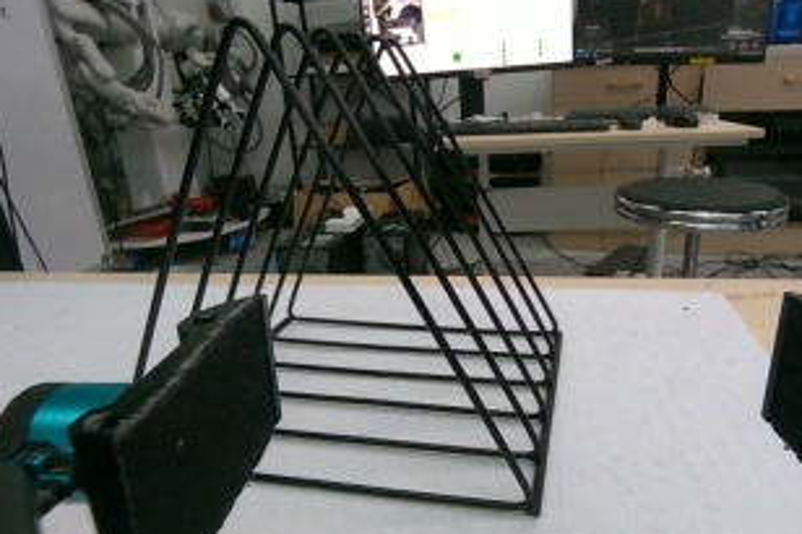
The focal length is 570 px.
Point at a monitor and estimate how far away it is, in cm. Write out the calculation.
Position in the image: (641, 24)
Opposite edges: (576, 26), (769, 26)
Apparent size = 769 - 576 = 193 px
Actual size ≈ 53.3 cm
Distance from the camera = focal length × actual size / apparent size = 570 × 53.3 / 193 = 157.4 cm
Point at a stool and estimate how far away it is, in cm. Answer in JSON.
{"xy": [696, 204], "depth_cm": 100.8}
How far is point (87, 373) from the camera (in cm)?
34.2
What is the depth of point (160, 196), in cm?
283.4
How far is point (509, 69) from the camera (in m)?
1.675
